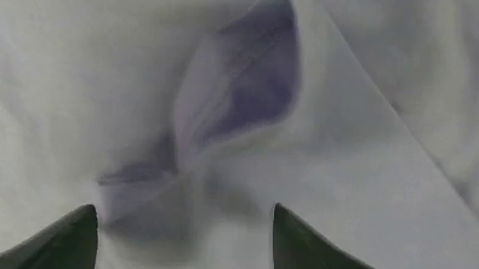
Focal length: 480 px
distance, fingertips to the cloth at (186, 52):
0.06 m
